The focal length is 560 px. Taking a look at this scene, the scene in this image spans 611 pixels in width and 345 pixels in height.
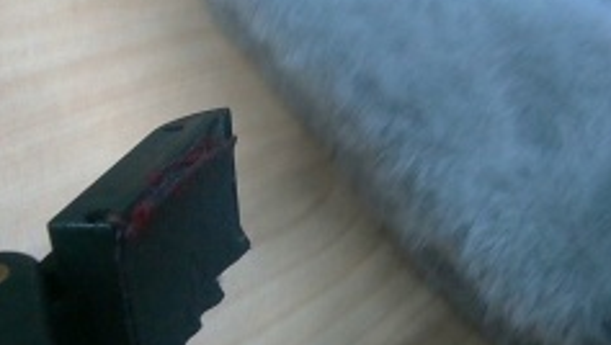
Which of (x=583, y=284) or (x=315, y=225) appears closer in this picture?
(x=583, y=284)

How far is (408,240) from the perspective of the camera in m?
0.138

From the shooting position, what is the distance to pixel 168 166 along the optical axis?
76 millimetres

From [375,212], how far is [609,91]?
2.75 inches

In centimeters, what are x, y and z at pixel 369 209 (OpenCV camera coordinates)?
(1.7, 1.0, 14.9)

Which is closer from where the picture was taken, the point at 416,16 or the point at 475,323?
the point at 416,16

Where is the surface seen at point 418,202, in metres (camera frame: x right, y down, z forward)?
(0.020, 0.005, 0.098)

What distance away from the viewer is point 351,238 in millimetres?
148

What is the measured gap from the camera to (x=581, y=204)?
0.092 m

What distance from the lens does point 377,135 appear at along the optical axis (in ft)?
0.332

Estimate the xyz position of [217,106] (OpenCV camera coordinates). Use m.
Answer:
(-0.025, -0.019, 0.167)

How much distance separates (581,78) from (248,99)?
100mm

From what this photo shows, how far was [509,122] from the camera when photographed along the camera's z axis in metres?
0.097

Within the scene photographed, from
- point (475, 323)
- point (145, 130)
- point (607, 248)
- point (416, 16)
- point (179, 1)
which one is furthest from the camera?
point (179, 1)

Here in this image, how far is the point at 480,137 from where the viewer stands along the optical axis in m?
0.097

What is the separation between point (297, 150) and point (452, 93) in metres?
0.062

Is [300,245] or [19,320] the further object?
[300,245]

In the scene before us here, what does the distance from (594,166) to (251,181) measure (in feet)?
0.297

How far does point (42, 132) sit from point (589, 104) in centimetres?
13.7

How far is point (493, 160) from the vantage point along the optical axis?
0.096 m

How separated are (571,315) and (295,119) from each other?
97mm

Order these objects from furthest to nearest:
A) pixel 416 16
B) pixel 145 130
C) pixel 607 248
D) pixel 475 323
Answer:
pixel 145 130 > pixel 475 323 > pixel 416 16 > pixel 607 248

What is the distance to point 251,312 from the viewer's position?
0.138m
